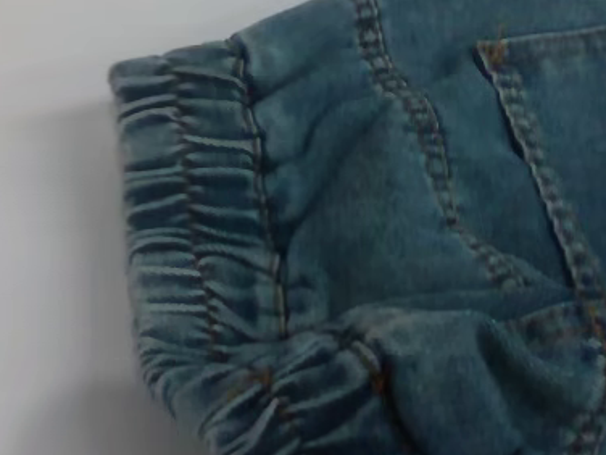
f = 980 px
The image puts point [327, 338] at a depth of 26 cm.
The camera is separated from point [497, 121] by 32 cm.
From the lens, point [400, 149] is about 30 cm away.
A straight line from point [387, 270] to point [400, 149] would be 4 cm long.
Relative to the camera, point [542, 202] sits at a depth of 31 cm.
